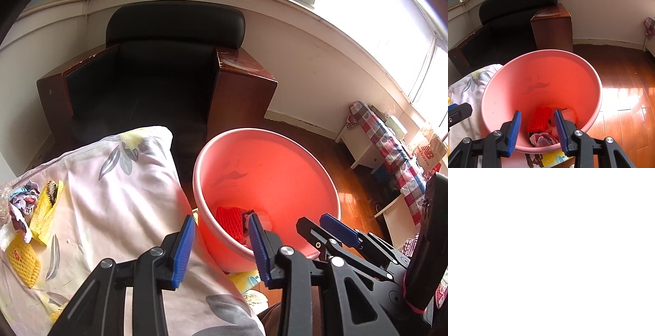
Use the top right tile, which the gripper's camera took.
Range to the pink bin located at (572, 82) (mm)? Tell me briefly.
About 272 mm from the camera.
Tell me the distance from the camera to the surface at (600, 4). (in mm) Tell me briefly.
I'd estimate 823 mm.
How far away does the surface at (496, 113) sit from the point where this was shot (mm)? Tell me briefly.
200 mm from the camera.
